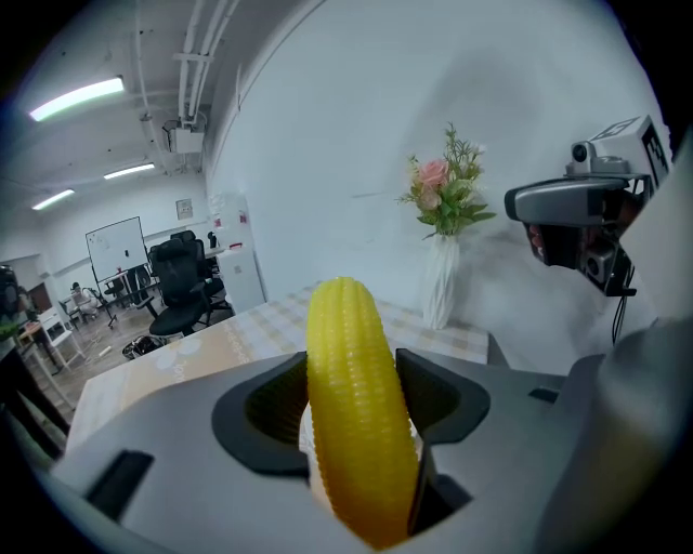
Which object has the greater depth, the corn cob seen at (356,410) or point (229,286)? point (229,286)
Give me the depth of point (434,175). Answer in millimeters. 188
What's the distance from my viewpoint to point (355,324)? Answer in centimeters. 9
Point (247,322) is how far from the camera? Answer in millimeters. 420
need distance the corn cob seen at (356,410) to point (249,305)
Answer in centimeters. 156
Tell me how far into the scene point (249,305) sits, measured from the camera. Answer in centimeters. 134
